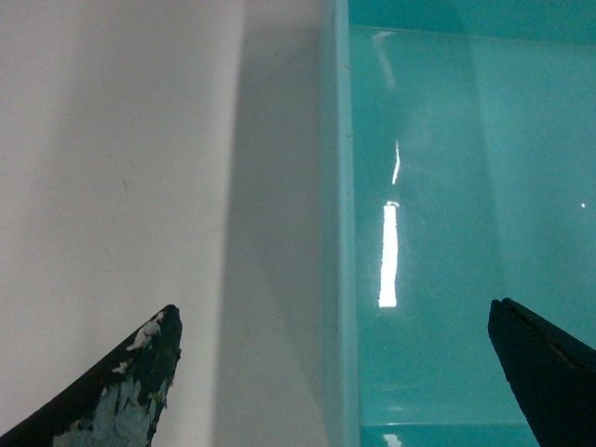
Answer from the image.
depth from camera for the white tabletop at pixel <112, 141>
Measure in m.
0.186 m.
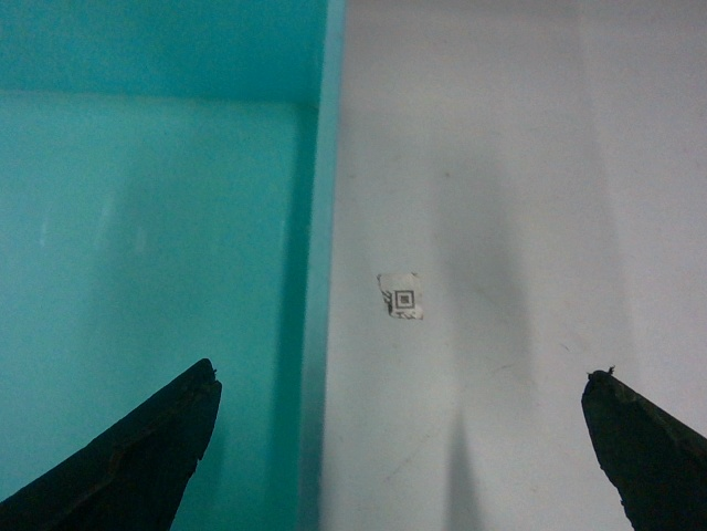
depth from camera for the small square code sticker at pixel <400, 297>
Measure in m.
0.179 m.
